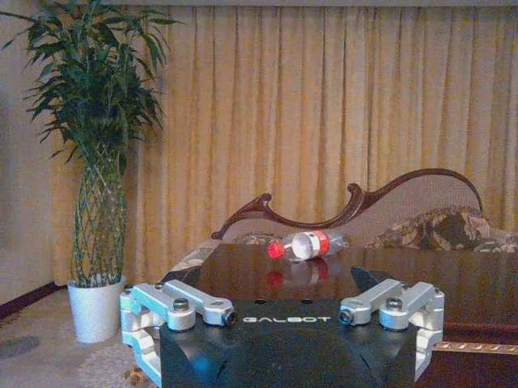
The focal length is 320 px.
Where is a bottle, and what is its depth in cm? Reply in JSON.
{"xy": [301, 246], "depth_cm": 71.7}
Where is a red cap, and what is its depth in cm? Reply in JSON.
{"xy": [276, 248], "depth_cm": 66.4}
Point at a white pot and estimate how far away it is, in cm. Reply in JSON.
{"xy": [95, 311], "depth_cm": 187.2}
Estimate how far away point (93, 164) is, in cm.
189.2
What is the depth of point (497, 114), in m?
2.497
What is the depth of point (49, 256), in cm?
262.1
